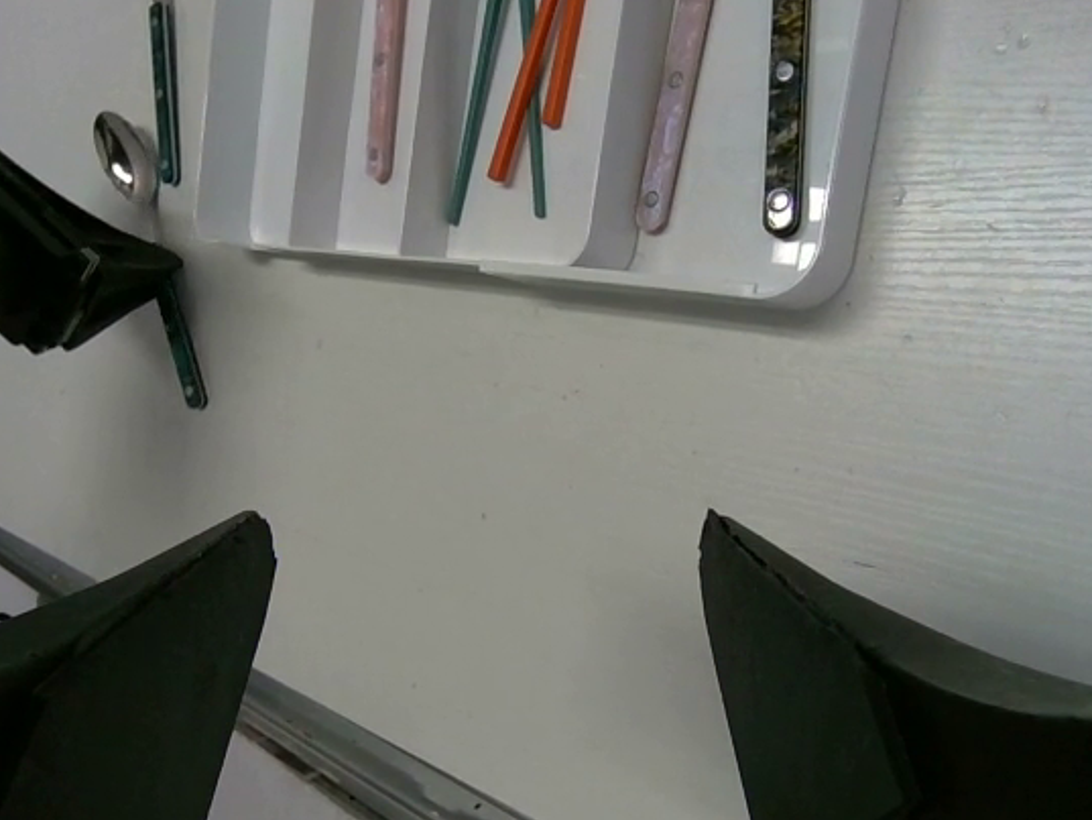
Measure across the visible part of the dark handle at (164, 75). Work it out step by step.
Real size ≈ 11.8 cm
Endpoints: (160, 4), (172, 183)
Apparent size = √((172 − 160)² + (183 − 4)²) = 179 px
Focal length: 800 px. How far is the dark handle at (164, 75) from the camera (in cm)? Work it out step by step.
Distance from the camera = focal length × real size / apparent size = 800 × 11.8 / 179 = 52.7 cm
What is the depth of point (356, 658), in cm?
43.5
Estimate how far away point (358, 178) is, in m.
0.418
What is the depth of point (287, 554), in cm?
46.6
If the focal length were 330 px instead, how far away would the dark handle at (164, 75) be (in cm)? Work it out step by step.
Distance from the camera = focal length × real size / apparent size = 330 × 11.8 / 179 = 21.8 cm
